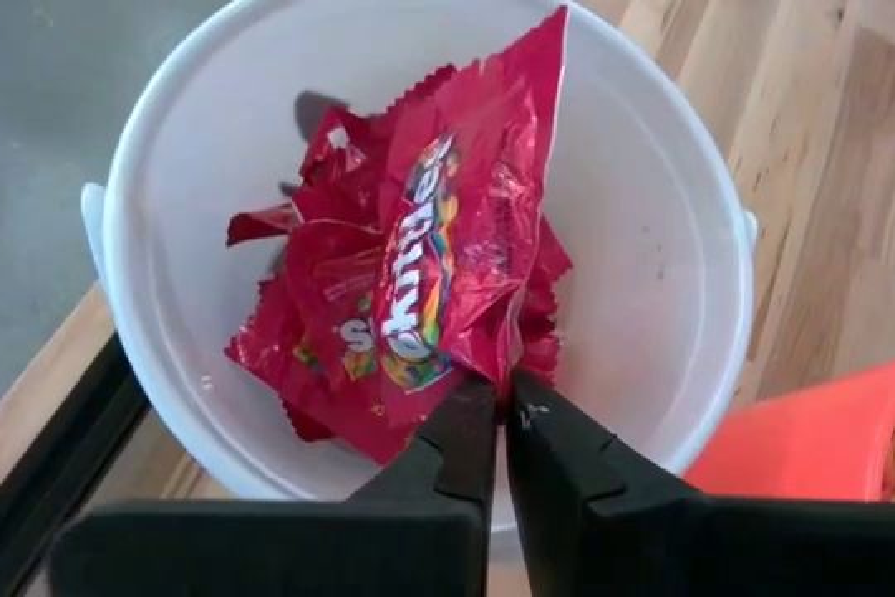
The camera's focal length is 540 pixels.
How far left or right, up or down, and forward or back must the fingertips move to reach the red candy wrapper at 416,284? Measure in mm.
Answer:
18 to the left, 19 up and 15 forward
